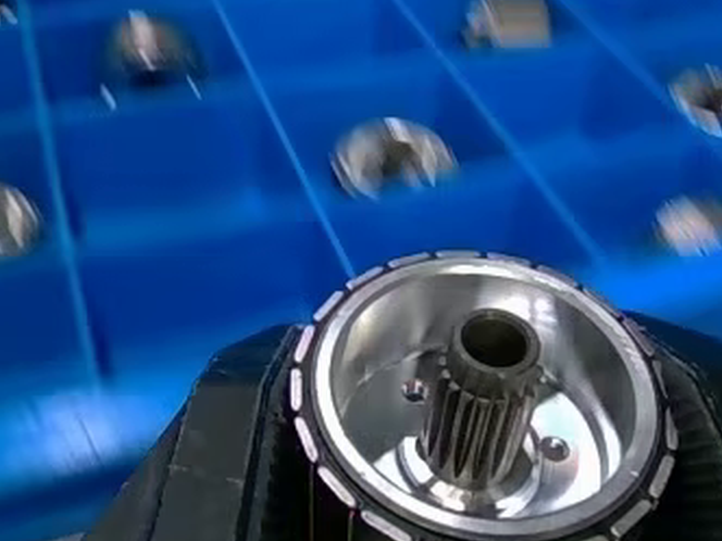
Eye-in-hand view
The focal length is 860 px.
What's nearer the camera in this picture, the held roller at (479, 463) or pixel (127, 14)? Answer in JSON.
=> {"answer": "held roller at (479, 463)"}
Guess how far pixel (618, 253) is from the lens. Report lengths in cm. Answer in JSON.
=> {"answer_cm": 22.7}
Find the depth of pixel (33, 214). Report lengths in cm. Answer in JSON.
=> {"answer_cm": 20.4}
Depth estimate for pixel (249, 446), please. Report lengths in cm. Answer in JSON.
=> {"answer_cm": 7.2}
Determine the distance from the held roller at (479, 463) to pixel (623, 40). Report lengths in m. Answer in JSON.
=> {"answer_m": 0.226}
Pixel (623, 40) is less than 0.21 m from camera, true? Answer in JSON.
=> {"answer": false}
